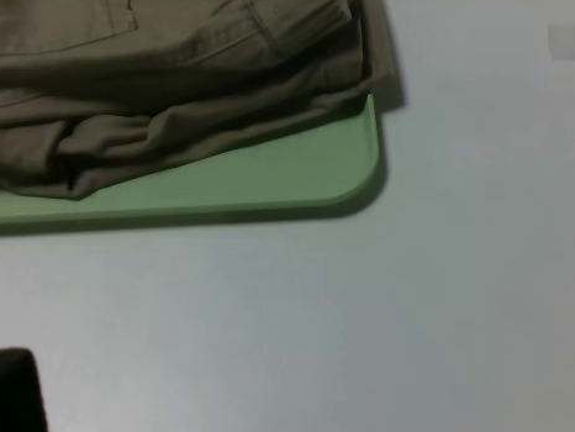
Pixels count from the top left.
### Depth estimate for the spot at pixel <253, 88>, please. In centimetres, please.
It's roughly 41.4 cm from the lens.

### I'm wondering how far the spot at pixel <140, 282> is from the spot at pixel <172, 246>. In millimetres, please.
The distance is about 25 mm.

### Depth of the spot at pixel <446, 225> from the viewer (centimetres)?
About 39.6 cm.

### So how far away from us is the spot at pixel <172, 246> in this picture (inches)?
That's 15.7 in.

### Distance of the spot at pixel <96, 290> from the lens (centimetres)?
I'd say 38.8 cm.

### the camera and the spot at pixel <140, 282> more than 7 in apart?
yes

